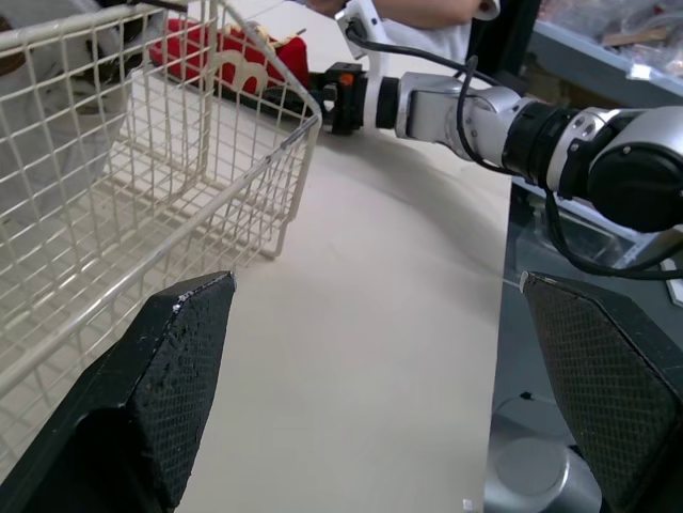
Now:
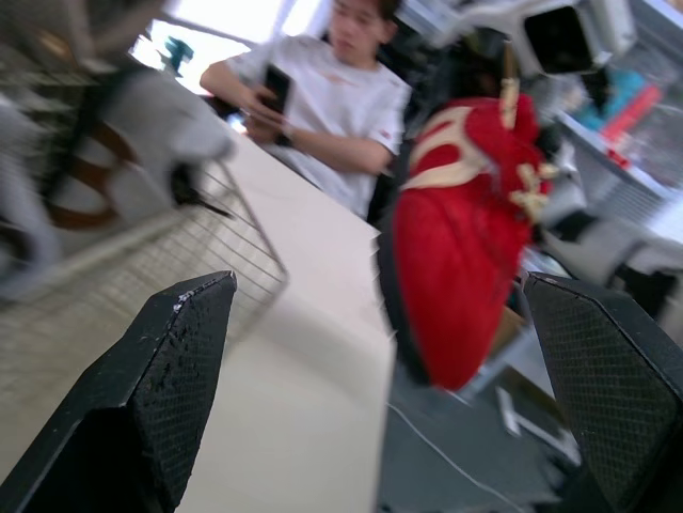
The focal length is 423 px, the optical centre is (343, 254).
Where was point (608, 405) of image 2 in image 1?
on the gripper
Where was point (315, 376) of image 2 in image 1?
[407, 254]
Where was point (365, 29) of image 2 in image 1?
out of view
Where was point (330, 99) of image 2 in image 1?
out of view
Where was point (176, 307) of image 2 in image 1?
on the gripper
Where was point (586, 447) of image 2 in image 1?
on the gripper
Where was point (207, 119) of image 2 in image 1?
out of view
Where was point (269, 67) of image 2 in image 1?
out of view
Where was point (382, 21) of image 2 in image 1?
out of view
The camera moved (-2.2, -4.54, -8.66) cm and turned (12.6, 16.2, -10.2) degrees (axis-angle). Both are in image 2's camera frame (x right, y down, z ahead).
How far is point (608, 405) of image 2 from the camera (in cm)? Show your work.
Match in image 1: it moves with the camera, so can't triangulate
Depth ≈ 7.0 cm
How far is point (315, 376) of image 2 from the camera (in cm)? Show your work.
Match in image 1: (407, 254)
Lens distortion: small
With the camera's turn undone = (407, 254) rotated by (-12.6, -16.2, 10.2) degrees = (277, 349)
Parallax in x = 277 - 315 = -38 px
Pixels from centre = 277 - 343 = -66 px
Depth = (focal length × move right - pixels from centre × move ahead) / parallax = (423 × (-2.2) - (-66) × (-8.66)) / (-38) = (-930.6 - 571.56) / (-38) = -1502.16 / (-38) = 39.5 cm
